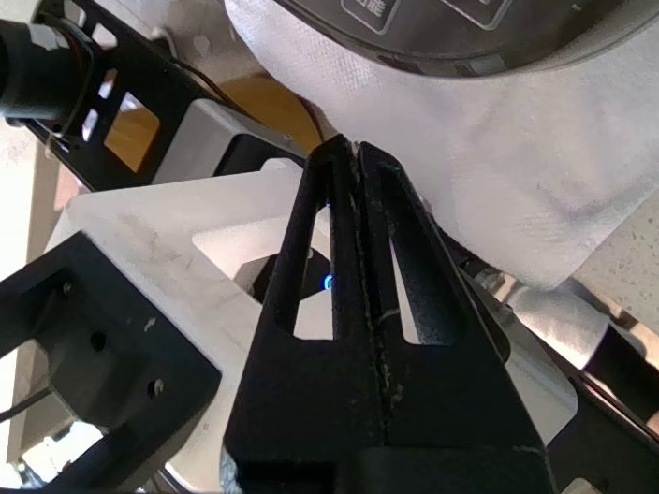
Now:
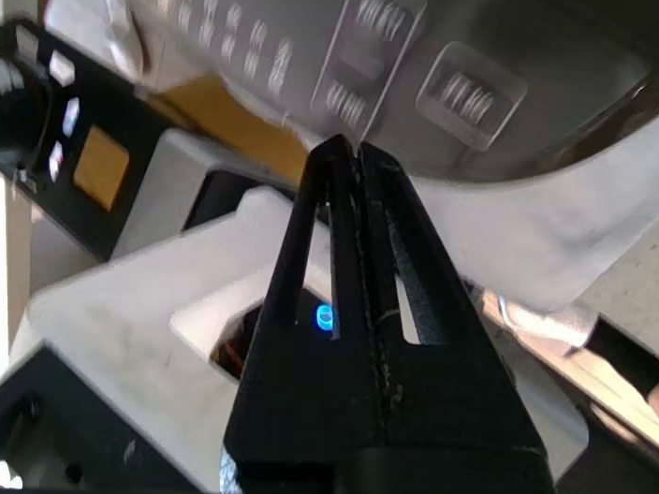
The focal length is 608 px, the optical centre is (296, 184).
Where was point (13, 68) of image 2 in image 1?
[59, 33]
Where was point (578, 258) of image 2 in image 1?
[577, 228]
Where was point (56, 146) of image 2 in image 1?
[91, 112]
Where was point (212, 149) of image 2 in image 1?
[239, 119]
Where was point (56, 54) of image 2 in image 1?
[99, 26]
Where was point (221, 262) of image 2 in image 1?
[241, 204]
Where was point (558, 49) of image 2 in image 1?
out of view
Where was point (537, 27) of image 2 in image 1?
out of view
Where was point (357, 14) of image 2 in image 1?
out of view
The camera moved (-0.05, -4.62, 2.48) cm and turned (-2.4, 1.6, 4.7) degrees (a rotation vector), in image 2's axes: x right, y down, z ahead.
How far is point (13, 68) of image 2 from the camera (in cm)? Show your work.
Match in image 1: (59, 33)
Lens distortion: small
Without the rotation = (59, 33) rotated by (2.4, -1.6, -4.7) degrees = (24, 25)
Disparity in y = 25 − 68 = -43 px
Pixels from centre = 25 − 184 = -159 px
Depth = (focal length × move down − pixels from centre × move ahead) ÷ disparity = (608 × (-4.62) − (-159) × 2.48) ÷ (-43) = (-2808.96 − (-394.32)) ÷ (-43) = -2414.64 ÷ (-43) = 56.2 cm
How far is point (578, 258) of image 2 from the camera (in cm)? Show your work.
Match in image 1: (577, 228)
Lens distortion: small
Without the rotation = (577, 228) rotated by (2.4, -1.6, -4.7) degrees = (558, 180)
Disparity in y = 180 − 258 = -78 px
Pixels from centre = 180 − 184 = -4 px
Depth = (focal length × move down − pixels from centre × move ahead) ÷ disparity = (608 × (-4.62) − (-4) × 2.48) ÷ (-78) = (-2808.96 − (-9.92)) ÷ (-78) = -2799.04 ÷ (-78) = 35.9 cm
